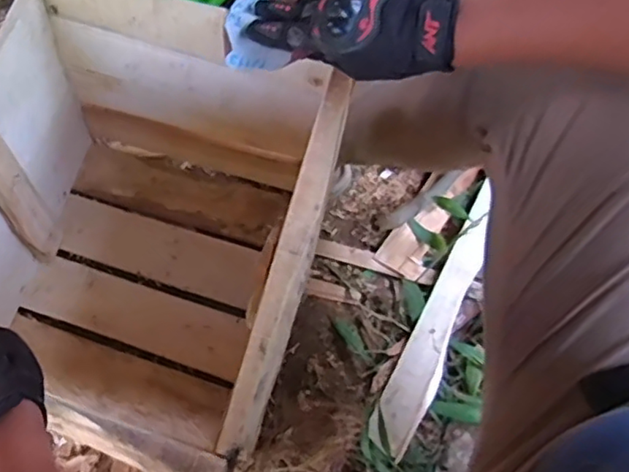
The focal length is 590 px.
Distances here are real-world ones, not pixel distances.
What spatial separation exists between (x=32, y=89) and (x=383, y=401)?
1.973ft

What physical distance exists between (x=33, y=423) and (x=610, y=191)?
0.455m

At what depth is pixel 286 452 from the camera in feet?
2.426

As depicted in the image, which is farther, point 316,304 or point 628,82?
point 316,304

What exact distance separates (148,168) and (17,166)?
0.954 feet

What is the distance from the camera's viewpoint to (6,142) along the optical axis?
614 millimetres

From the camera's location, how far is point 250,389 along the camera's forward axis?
486mm

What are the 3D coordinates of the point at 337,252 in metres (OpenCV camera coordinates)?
(0.028, 0.023, 0.935)

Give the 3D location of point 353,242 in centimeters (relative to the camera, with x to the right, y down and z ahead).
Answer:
(5.3, 0.7, 95.3)

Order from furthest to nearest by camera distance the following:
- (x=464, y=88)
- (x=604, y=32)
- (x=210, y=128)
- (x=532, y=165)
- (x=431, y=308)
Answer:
1. (x=431, y=308)
2. (x=210, y=128)
3. (x=464, y=88)
4. (x=532, y=165)
5. (x=604, y=32)

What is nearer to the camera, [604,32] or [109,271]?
[604,32]

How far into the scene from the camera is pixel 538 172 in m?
0.526

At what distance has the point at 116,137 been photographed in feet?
2.932

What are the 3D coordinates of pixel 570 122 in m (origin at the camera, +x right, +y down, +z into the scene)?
(0.191, -0.090, 0.500)

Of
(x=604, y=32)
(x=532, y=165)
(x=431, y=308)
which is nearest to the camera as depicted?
(x=604, y=32)

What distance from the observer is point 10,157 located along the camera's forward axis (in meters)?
0.609

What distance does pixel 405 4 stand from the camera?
503 millimetres

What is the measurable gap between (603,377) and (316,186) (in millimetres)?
257

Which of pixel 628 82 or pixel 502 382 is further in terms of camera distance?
pixel 502 382

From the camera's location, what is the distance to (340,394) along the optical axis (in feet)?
2.773

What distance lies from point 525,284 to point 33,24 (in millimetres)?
557

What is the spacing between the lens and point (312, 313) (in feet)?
2.969

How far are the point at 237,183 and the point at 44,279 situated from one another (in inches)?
13.14
